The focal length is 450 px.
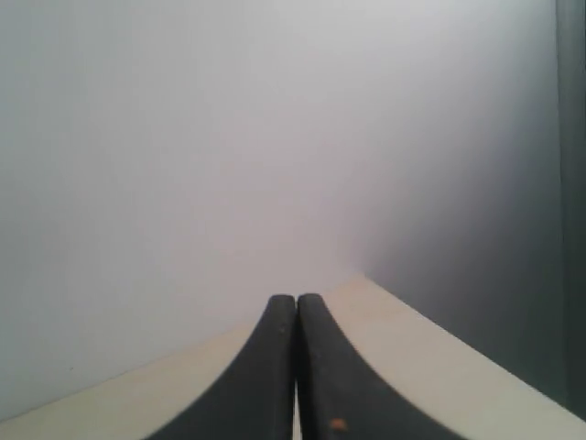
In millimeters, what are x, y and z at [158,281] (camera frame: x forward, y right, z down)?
(719, -210, 126)

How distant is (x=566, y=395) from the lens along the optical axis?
1.19 metres

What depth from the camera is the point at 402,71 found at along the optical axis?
0.78 meters

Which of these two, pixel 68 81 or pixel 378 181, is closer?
pixel 68 81

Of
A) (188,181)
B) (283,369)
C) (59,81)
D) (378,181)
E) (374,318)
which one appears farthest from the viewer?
(378,181)

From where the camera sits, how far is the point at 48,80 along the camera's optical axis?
0.58 metres

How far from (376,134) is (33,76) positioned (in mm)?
525

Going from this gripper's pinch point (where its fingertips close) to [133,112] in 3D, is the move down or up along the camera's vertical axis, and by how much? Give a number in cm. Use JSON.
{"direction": "up", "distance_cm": 15.8}

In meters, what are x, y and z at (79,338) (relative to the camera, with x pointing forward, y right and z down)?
(0.696, -0.324, 0.208)

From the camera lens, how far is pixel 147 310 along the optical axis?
726 millimetres

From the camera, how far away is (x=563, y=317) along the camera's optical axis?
1.17m

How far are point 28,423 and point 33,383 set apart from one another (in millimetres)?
56

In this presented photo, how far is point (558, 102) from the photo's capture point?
3.097 feet

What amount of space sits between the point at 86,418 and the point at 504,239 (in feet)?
2.86

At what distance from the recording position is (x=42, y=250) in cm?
63.7

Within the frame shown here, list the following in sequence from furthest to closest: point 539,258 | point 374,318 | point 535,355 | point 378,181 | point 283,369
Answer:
point 535,355, point 539,258, point 378,181, point 374,318, point 283,369

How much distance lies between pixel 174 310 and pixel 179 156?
0.844 ft

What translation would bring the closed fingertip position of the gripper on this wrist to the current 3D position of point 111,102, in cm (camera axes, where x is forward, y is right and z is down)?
(49.4, -24.5, -16.9)

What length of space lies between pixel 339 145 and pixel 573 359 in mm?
856

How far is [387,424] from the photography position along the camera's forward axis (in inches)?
2.49

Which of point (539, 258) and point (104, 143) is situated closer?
point (104, 143)

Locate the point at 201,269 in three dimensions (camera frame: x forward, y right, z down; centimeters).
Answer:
(74.2, -14.7, 11.1)

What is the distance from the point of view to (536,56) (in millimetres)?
882

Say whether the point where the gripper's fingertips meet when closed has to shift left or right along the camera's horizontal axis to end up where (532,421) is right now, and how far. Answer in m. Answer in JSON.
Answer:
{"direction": "right", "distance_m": 0.267}

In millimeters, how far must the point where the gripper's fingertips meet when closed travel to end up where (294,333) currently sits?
24

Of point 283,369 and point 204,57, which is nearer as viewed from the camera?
point 283,369

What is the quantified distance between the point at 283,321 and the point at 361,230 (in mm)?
759
